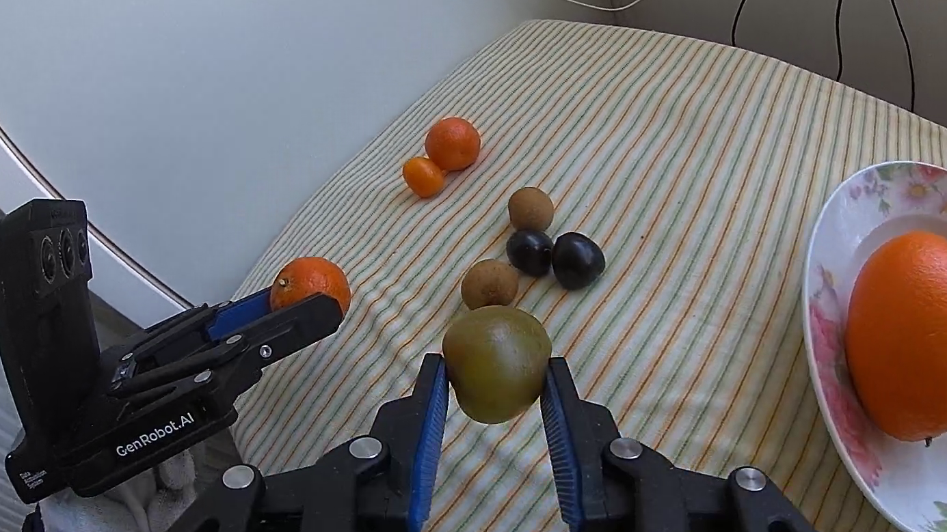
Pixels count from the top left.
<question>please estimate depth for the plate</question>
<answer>It's roughly 10.7 centimeters from the lens.</answer>
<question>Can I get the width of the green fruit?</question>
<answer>Just about 2.9 centimeters.</answer>
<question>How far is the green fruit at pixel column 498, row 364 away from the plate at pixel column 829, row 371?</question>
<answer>Roughly 11.6 centimeters.</answer>
